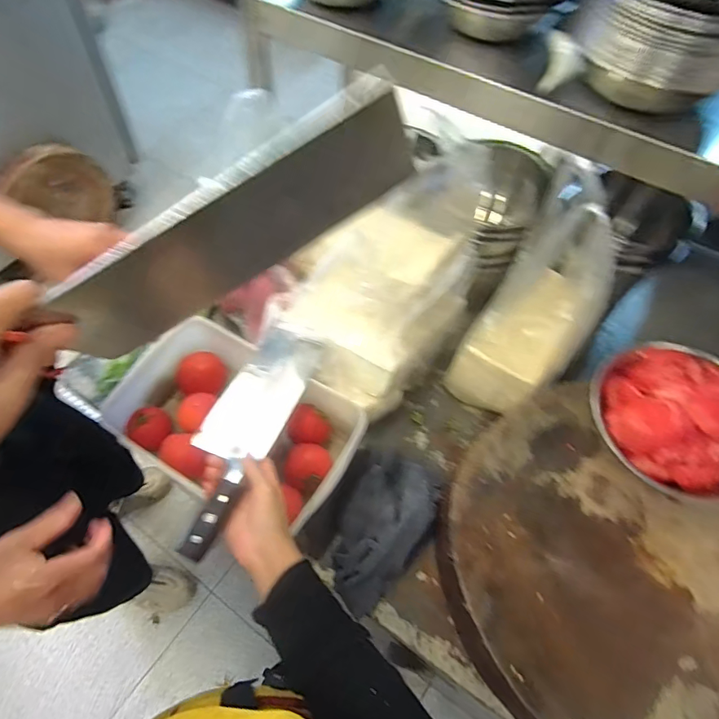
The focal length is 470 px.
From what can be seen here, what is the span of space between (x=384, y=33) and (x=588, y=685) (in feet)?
2.548

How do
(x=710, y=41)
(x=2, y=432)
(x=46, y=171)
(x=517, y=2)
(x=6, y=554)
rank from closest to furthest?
1. (x=2, y=432)
2. (x=6, y=554)
3. (x=710, y=41)
4. (x=517, y=2)
5. (x=46, y=171)

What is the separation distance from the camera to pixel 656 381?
0.558 meters

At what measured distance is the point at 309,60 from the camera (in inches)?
27.63

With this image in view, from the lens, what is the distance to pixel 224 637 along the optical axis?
1083 millimetres

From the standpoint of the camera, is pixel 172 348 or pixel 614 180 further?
pixel 614 180

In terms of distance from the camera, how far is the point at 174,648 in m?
1.071

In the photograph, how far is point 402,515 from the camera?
21.88 inches

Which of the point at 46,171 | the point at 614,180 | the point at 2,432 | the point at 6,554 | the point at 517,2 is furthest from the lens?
the point at 46,171

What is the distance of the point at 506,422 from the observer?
1.906 feet

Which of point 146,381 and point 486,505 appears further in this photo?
point 146,381

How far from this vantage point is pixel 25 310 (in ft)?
0.751

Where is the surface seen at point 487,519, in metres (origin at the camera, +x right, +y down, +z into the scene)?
(0.135, 0.179, 0.514)

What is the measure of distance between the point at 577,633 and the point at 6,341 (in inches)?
21.23

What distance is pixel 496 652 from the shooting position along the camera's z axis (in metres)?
0.443

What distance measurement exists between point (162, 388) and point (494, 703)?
549 millimetres

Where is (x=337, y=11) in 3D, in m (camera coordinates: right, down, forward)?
(-0.036, -0.438, 0.653)

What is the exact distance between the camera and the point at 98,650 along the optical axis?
3.471 feet

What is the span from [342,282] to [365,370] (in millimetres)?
114

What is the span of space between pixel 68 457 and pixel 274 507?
0.463m

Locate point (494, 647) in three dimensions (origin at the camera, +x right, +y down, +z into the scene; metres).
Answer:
(0.128, 0.283, 0.446)

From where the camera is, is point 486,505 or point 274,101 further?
point 274,101

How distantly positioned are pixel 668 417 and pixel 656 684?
257 millimetres
